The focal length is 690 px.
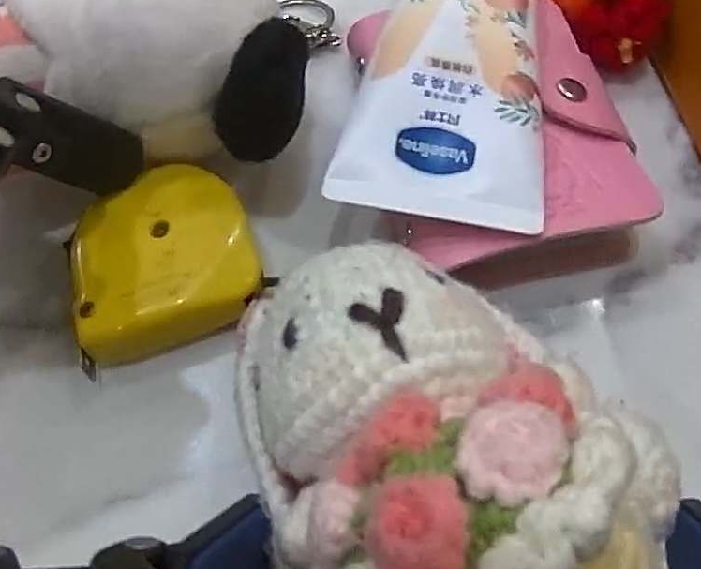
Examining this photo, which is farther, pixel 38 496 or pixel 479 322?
pixel 38 496

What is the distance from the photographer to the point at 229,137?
18.9 centimetres

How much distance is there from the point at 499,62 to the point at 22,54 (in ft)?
0.43

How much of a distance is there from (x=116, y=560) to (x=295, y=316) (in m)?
0.06

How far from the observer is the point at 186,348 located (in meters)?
0.19

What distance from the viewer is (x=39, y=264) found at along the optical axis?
0.20m

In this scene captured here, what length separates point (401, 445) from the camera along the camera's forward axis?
109 millimetres

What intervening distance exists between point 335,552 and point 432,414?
2.7 centimetres

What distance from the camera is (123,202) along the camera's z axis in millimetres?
192

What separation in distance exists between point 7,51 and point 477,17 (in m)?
0.13

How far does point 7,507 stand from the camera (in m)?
0.17

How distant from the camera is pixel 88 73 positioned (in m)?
0.17

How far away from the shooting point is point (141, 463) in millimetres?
178

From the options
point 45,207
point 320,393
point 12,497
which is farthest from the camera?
point 45,207

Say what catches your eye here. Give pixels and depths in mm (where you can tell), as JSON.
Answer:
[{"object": "pink wallet", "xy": [579, 178], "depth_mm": 192}, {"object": "yellow tape measure", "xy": [157, 272], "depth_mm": 184}, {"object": "flower bouquet", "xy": [429, 450]}, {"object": "Vaseline tube", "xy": [457, 75], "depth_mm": 188}]

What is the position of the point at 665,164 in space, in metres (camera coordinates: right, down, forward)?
(0.105, -0.042, 0.219)

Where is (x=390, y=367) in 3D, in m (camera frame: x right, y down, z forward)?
(0.007, 0.014, 0.121)

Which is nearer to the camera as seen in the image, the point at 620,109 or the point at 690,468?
the point at 690,468
